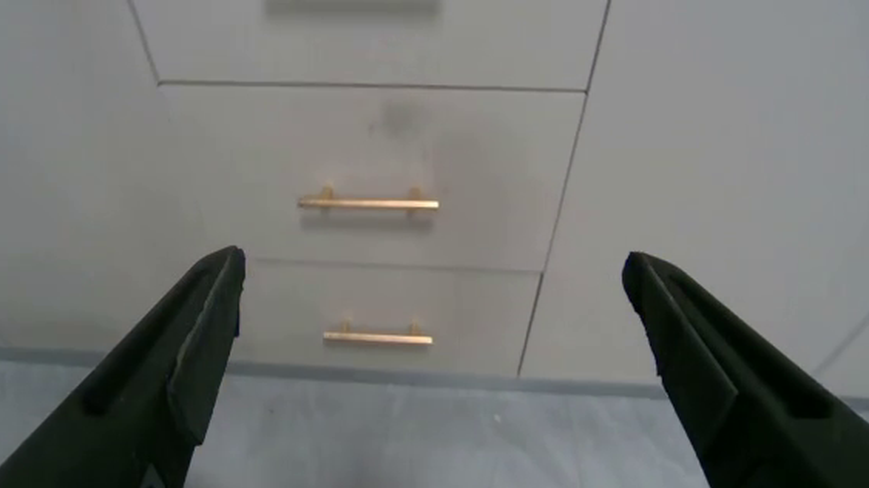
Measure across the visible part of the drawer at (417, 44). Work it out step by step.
Actual span ≈ 40.5 cm
Opposite edges: (148, 44), (595, 44)
Span in the image = 595 - 148 = 447 px
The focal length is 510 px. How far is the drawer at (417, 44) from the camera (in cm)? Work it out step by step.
Depth = focal length · actual span / span in the image = 510 · 40.5 / 447 = 46.2 cm
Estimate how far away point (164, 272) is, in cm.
69.9
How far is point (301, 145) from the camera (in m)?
0.530
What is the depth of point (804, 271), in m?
0.631
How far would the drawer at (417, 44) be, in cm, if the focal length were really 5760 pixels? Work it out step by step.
Depth = focal length · actual span / span in the image = 5760 · 40.5 / 447 = 521.9 cm
